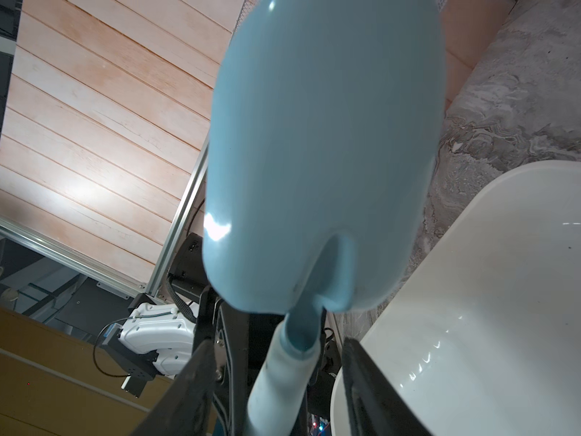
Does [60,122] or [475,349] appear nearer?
[475,349]

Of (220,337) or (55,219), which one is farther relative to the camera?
(55,219)

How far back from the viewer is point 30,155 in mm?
597

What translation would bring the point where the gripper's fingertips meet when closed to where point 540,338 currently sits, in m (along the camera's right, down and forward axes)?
(0.220, 0.048, 0.126)

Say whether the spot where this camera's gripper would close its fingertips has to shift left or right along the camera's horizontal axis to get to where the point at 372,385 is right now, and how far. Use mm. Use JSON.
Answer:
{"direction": "right", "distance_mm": 26}

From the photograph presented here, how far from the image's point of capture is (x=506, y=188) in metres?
0.24

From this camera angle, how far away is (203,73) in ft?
1.83

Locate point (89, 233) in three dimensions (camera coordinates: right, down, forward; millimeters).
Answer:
(-556, 41, 650)

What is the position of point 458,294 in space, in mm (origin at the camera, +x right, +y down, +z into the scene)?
(191, 82, 287)

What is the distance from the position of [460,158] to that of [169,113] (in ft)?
2.02

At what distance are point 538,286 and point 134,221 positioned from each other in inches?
30.45

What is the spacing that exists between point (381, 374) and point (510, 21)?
0.63m

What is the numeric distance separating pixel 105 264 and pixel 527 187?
0.88 metres

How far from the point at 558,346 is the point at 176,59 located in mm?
737

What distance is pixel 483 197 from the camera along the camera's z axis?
0.817 feet

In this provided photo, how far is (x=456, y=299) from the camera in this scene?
0.948 ft

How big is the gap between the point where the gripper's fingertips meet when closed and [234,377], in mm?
53

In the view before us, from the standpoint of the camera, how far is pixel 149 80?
560 mm

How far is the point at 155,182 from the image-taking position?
0.62 m

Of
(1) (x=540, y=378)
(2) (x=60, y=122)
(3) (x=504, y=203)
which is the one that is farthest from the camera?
(2) (x=60, y=122)

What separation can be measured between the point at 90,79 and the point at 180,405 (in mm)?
754

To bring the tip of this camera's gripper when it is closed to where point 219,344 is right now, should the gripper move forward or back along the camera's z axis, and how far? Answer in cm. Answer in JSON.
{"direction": "forward", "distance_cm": 6.0}

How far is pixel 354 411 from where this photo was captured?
8.4cm

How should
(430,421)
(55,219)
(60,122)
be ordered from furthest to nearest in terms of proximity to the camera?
(55,219) → (60,122) → (430,421)

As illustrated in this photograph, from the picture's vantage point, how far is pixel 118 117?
0.58 m

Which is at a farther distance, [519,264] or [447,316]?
[447,316]

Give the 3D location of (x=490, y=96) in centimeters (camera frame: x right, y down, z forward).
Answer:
(32.2, -18.2, 40.3)
